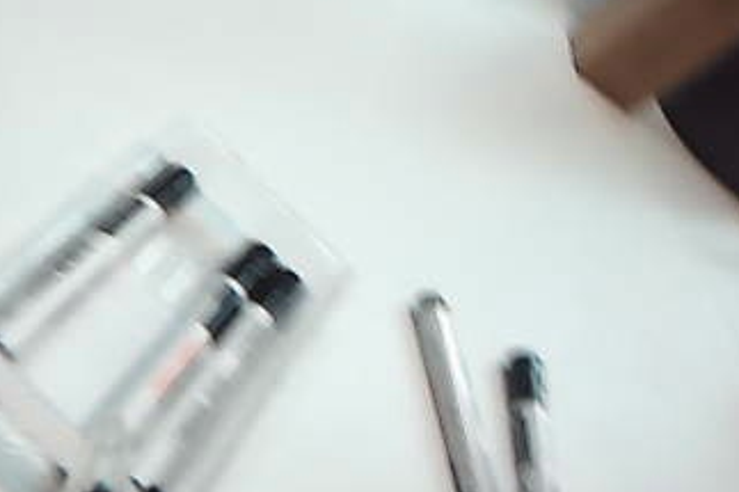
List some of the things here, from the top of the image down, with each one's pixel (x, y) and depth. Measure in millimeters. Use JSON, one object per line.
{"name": "black and silver marker", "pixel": [149, 385], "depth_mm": 360}
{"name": "black and silver marker", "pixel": [163, 445], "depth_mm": 344}

